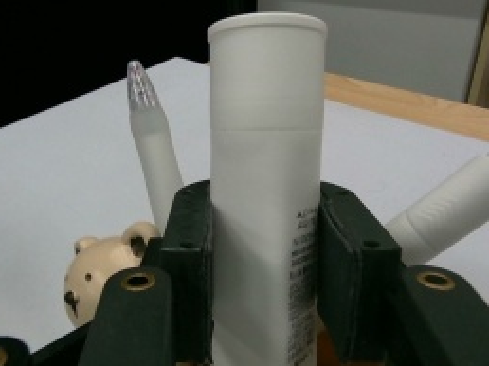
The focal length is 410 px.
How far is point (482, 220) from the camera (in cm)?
8.9
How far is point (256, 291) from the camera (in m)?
0.08
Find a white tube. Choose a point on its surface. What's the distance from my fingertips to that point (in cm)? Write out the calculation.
Where the fingertips would meet: at (257, 213), depth ≈ 11.2 cm
White tube: at (268, 44), depth ≈ 7.3 cm
Ahead = object depth - fingertip depth = 7.3 - 11.2 = -3.9 cm
Right of the fingertips ≈ -0.1 cm
Down from the fingertips ≈ -3.2 cm
Distance = sqrt(ahead^2 + right^2 + down^2) = sqrt((-3.9)^2 + (-0.1)^2 + (-3.2)^2) = 5.0 cm
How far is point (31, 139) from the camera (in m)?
0.39
